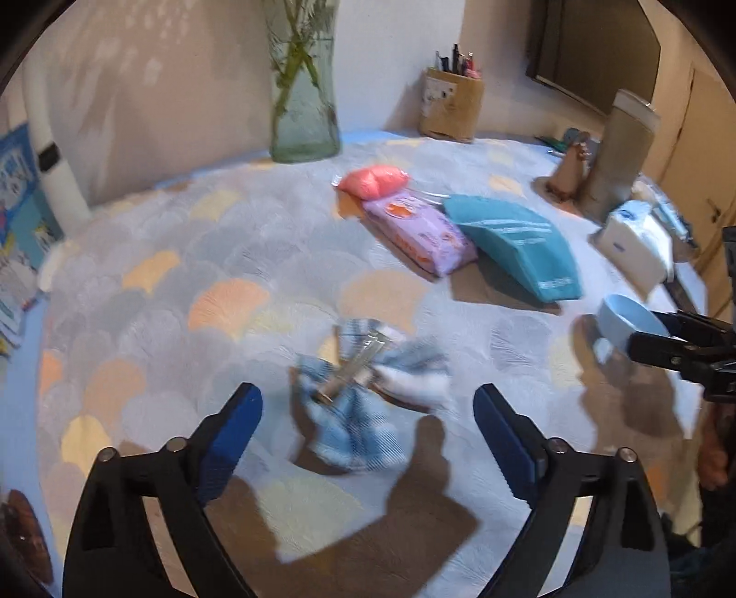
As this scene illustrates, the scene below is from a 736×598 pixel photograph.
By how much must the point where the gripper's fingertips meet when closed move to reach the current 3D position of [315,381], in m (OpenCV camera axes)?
(-0.024, 0.002, 0.003)

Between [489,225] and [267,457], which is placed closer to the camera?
[267,457]

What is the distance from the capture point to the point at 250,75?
25.2cm

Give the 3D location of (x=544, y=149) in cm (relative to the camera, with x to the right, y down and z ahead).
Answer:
(41.9, -36.6, 48.6)

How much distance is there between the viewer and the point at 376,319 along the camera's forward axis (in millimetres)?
168

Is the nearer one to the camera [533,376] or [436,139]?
[533,376]

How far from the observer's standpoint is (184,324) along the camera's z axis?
15.6 centimetres

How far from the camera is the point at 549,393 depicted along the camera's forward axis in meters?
0.140

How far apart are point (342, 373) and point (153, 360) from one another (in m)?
0.120

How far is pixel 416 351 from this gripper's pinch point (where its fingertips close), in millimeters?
39

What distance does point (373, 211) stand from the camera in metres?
0.215

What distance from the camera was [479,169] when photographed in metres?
0.316

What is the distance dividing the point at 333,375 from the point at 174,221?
224 mm

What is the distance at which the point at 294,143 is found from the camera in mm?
295

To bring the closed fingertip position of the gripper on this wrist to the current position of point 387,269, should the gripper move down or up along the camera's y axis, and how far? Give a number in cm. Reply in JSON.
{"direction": "up", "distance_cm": 6.0}

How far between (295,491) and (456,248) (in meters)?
0.175

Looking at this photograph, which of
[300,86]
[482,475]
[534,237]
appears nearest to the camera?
[482,475]

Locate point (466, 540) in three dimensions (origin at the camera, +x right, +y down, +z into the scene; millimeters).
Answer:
(48, 110, 92)

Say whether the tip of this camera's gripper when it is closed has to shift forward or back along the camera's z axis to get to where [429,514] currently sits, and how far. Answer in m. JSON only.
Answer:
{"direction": "back", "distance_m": 0.028}

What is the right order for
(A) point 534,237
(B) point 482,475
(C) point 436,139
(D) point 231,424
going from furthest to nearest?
(C) point 436,139 > (A) point 534,237 > (B) point 482,475 > (D) point 231,424

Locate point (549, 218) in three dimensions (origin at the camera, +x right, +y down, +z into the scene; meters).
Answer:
(0.209, -0.100, 0.262)

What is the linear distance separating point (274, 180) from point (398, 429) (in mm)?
262

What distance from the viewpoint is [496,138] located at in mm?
454

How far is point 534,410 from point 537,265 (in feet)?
0.334

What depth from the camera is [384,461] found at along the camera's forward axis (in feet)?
0.357

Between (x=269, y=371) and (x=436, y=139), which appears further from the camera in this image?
(x=436, y=139)

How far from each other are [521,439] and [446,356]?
0.278 feet
